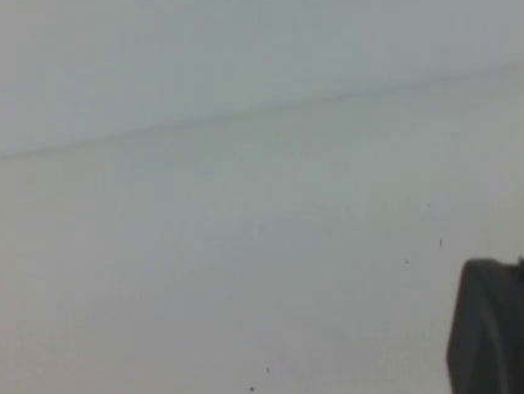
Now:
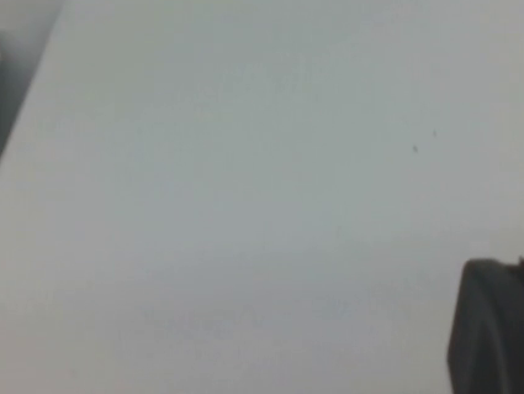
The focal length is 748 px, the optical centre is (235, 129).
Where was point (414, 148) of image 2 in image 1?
out of view
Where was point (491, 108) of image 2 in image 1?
[336, 392]
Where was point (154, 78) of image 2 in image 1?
[28, 336]
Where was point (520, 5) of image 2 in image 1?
[355, 272]
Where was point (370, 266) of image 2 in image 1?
out of view
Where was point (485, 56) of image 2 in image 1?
[328, 330]
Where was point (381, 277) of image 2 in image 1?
out of view
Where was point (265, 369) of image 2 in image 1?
out of view
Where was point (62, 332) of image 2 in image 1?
out of view
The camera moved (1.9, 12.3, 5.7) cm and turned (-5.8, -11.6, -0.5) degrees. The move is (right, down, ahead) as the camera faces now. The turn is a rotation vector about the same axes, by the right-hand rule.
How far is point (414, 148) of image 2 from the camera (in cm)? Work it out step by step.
Same point in image 1: out of view, so can't triangulate
Depth by eye ≈ 37.6 cm
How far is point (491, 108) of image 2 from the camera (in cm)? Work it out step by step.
Same point in image 1: (336, 392)
Lens distortion: small
With the camera's turn undone = (336, 392) rotated by (5.8, 11.6, 0.5) degrees = (489, 321)
Shift in y = 321 − 108 = 213 px
Pixels from centre = 321 − 129 = 192 px
Depth = (focal length × move down − pixels from centre × move ahead) / shift = (748 × 12.3 − 192 × 5.7) / 213 = (9200.4 − 1094.4) / 213 = 8106 / 213 = 38.1 cm
